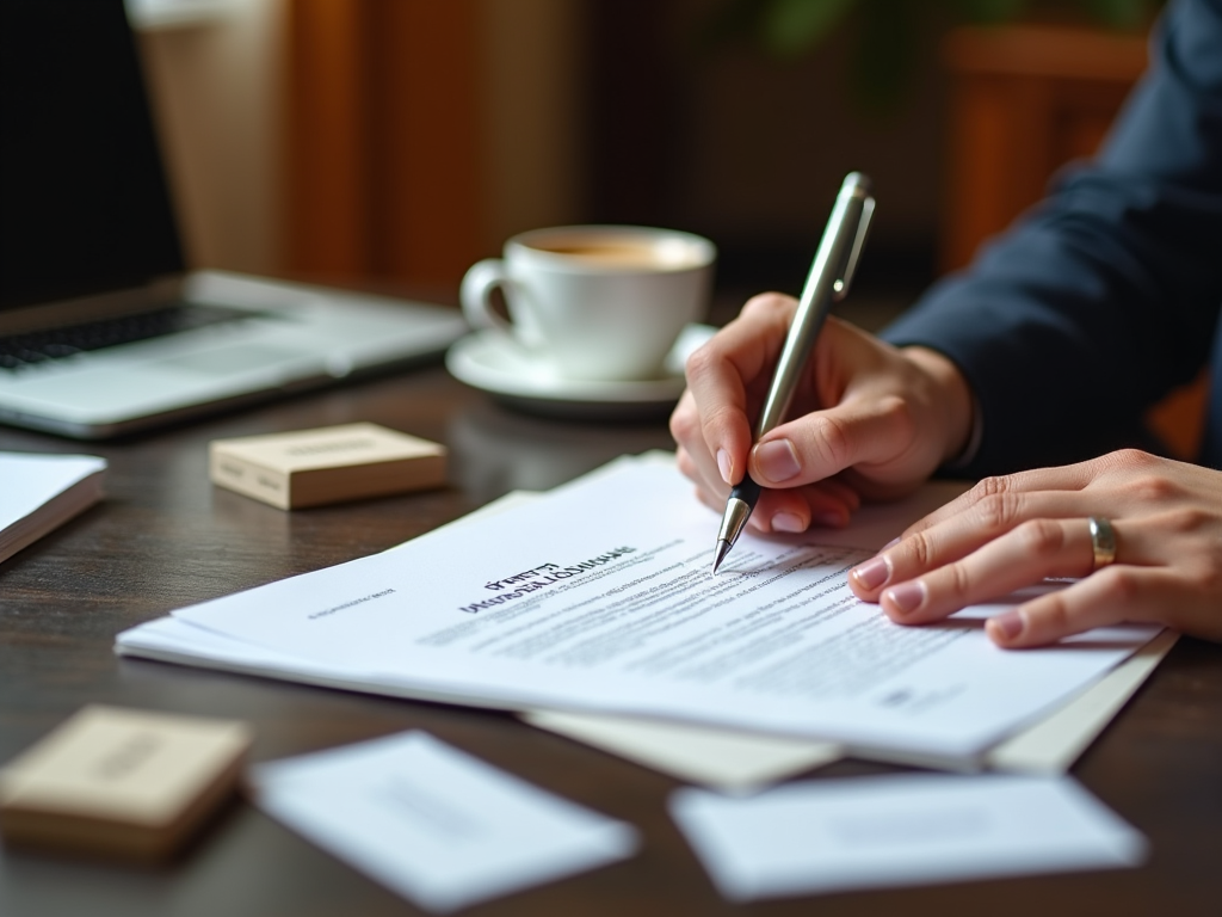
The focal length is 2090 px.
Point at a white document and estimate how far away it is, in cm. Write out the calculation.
Pixel: (659, 628)
Endpoints: (174, 614), (1142, 644)
Span in pixels = √((1142 − 174)² + (644 − 614)²) = 968 px
True span ≈ 27.8 cm
Distance = focal length × true span ÷ span in pixels = 2090 × 27.8 ÷ 968 = 60.0 cm
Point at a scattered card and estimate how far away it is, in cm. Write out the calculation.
Pixel: (899, 832)
Endpoints: (690, 841), (1133, 829)
Span in pixels = √((1133 − 690)² + (841 − 829)²) = 443 px
True span ≈ 10.9 cm
Distance = focal length × true span ÷ span in pixels = 2090 × 10.9 ÷ 443 = 51.4 cm
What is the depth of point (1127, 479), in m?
0.66
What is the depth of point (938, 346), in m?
0.80
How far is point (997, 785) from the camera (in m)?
0.53
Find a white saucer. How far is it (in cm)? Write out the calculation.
Pixel: (563, 392)
Endpoints: (446, 367), (683, 385)
Span in pixels = √((683 − 446)² + (385 − 367)²) = 238 px
True span ≈ 9.9 cm
Distance = focal length × true span ÷ span in pixels = 2090 × 9.9 ÷ 238 = 86.9 cm
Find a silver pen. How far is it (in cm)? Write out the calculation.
Pixel: (804, 334)
Endpoints: (713, 568), (863, 176)
Span in pixels = √((863 − 713)² + (568 − 176)²) = 420 px
True span ≈ 14.8 cm
Distance = focal length × true span ÷ span in pixels = 2090 × 14.8 ÷ 420 = 73.6 cm
